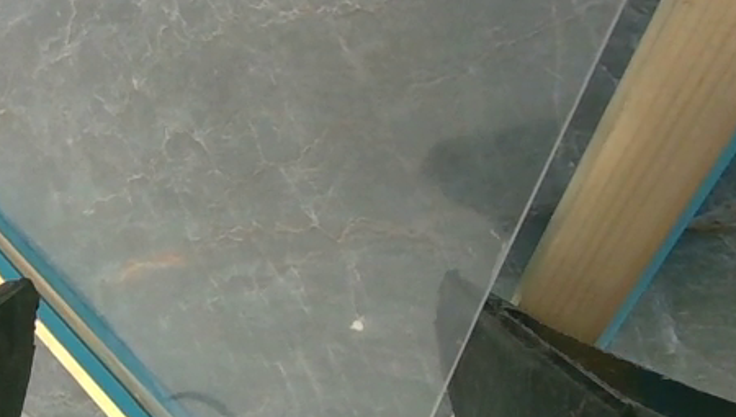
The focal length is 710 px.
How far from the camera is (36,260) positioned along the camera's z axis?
0.331 metres

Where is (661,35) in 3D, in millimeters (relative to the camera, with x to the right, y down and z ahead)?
(39, -24, 105)

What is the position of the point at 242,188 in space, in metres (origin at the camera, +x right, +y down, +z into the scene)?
(-0.038, -0.006, 0.209)

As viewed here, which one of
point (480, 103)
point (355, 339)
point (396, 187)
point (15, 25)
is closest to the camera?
point (480, 103)

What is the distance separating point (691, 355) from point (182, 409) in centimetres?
20.7

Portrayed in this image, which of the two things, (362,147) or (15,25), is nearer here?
(362,147)

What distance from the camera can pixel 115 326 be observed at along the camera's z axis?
0.304 metres

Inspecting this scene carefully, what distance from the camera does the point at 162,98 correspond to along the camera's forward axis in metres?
0.218

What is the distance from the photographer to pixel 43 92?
10.45 inches

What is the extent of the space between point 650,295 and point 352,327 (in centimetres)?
8.3

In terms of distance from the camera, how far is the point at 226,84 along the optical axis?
196 millimetres

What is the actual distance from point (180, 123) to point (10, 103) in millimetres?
125

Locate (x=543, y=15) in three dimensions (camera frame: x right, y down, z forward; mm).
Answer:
(31, -35, 135)

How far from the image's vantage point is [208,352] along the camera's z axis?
0.843ft

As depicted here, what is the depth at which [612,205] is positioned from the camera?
0.390 feet

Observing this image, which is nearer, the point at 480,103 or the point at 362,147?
the point at 480,103

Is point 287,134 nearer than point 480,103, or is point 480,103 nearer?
point 480,103

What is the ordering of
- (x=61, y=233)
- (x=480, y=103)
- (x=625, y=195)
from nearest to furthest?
1. (x=625, y=195)
2. (x=480, y=103)
3. (x=61, y=233)

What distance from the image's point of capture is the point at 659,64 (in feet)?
0.351

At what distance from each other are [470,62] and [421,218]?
40 millimetres

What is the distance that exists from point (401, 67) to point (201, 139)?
8.0 cm

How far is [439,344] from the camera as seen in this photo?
182 mm

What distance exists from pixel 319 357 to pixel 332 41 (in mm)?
97
